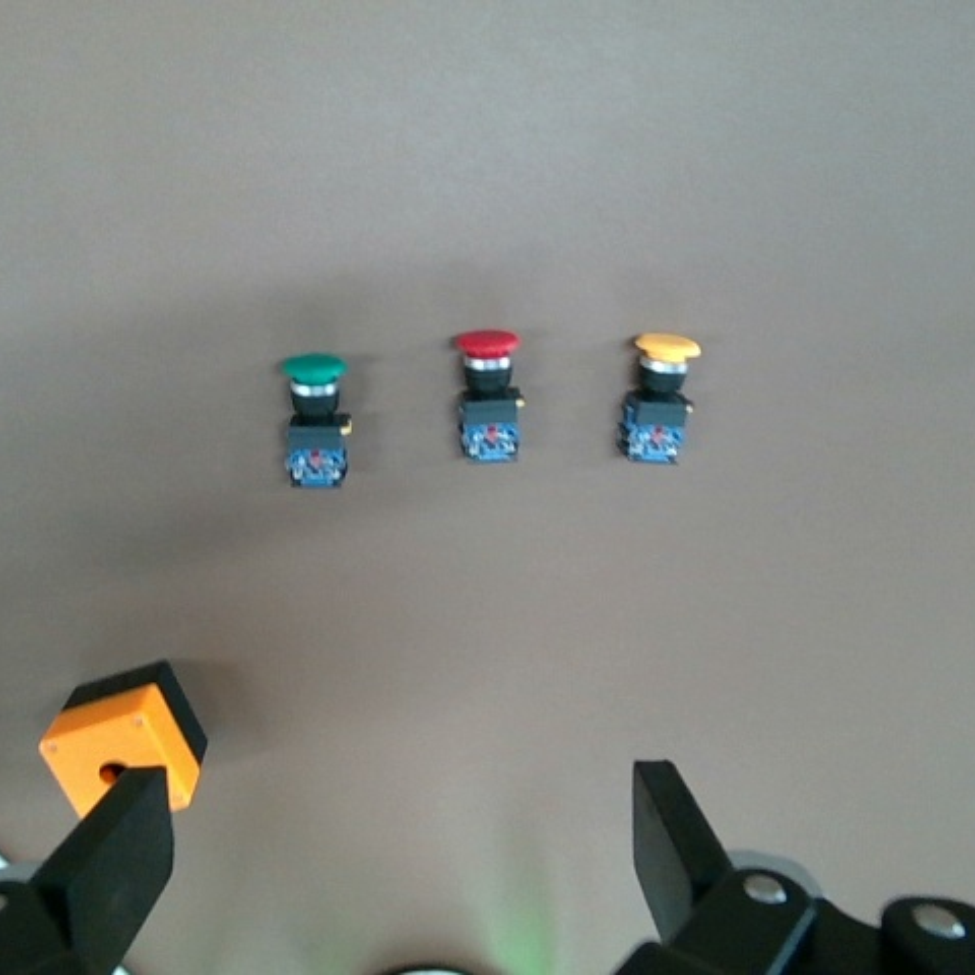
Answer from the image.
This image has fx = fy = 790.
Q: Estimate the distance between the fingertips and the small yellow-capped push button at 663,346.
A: about 378 mm
